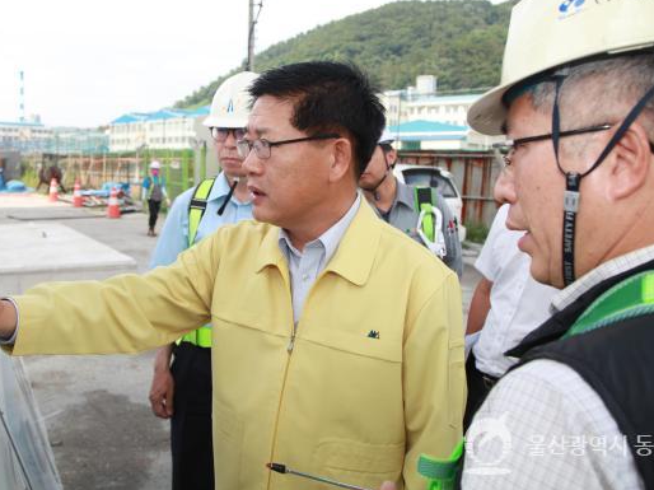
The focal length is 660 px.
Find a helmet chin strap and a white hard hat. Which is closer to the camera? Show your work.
Helmet chin strap: at (577, 178), depth: about 47.4 cm
White hard hat: at (232, 102), depth: about 117.9 cm
Comparison: 47.4 < 117.9
Answer: helmet chin strap
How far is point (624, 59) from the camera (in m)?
0.471
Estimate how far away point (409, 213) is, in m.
1.367
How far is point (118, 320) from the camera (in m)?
0.725
